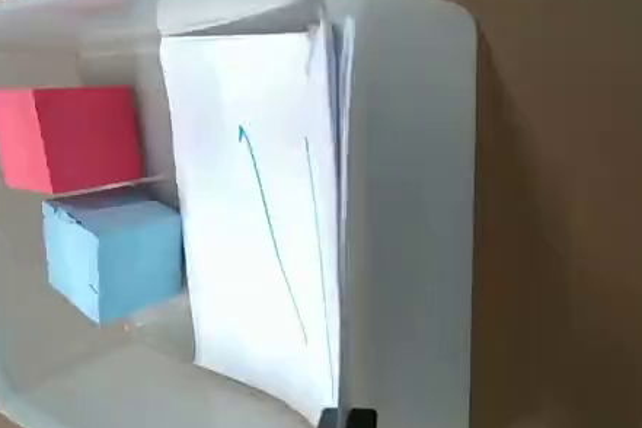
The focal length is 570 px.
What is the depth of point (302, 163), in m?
0.290
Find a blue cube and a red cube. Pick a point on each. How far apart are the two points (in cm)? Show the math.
Blue cube: at (114, 254), depth ≈ 33.1 cm
Red cube: at (67, 136), depth ≈ 33.1 cm
Gap in the image plane ≈ 7.5 cm
Depth gap = 33.1 - 33.1 = 0.0 cm
Straight-line distance = √(gap in the image plane² + depth gap²) = √(7.5² + 0.0²) = 7.5 cm
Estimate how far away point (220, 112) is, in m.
0.315
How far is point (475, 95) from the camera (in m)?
0.228
